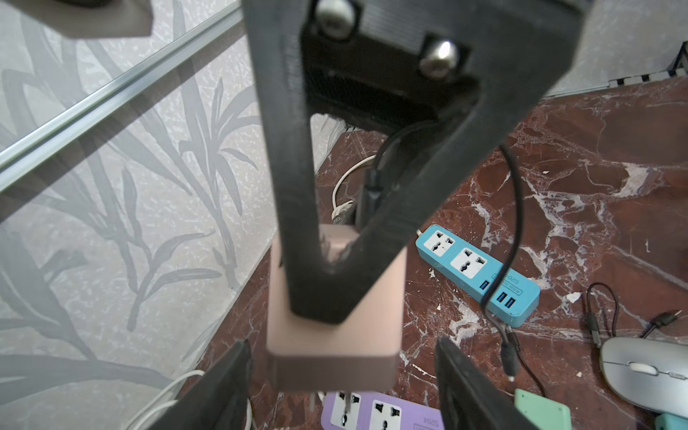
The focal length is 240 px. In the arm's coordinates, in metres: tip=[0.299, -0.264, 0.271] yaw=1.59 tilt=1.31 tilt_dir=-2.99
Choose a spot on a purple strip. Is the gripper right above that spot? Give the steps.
Purple strip: at (384, 412)
Where the gripper would land: (342, 350)
Offset right in the image: about -0.064 m (as if seen from straight overhead; perspective puts the point's pixel right of the landing spot)
Offset up in the image: about 0.018 m (as if seen from straight overhead; perspective puts the point's pixel below the landing spot)
Image right, in the arm's axes = (cos(yaw), sin(yaw)) = (cos(1.59), sin(1.59)) = (-0.019, 1.000)
Image up, in the arm's axes = (-sin(yaw), cos(yaw)) = (-1.000, -0.019)
Move = offset right * image right + offset up * image up = -0.064 * (-0.019, 1.000) + 0.018 * (-1.000, -0.019) = (-0.017, -0.064) m
Goal = tip + move = (0.299, -0.264) + (-0.017, -0.064) = (0.282, -0.328) m
Length of the move = sqrt((-0.017)^2 + (-0.064)^2) = 0.066 m
Lined up (within 0.02 m)? 0.066 >= 0.02, so no
